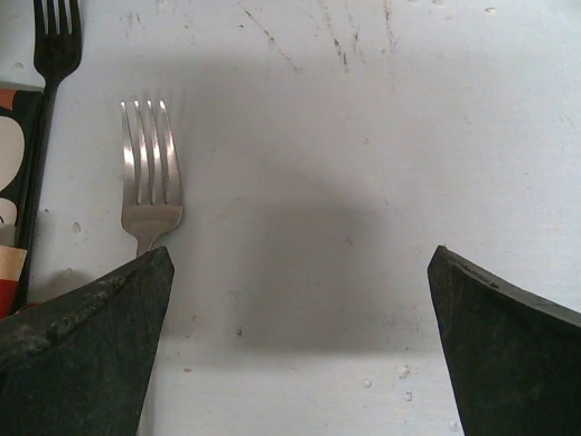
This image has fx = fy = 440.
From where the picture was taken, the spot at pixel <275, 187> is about 7 inches away.
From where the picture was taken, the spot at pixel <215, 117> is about 8 inches away.
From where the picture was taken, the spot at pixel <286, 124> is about 8 inches away.
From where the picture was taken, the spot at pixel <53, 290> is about 7 inches away.
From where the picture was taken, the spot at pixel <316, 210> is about 7 inches away.
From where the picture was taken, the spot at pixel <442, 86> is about 8 inches away.
